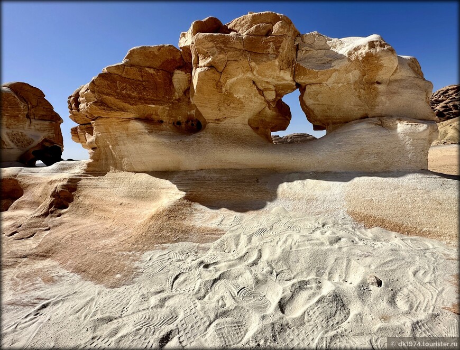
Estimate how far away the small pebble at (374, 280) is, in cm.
191.9
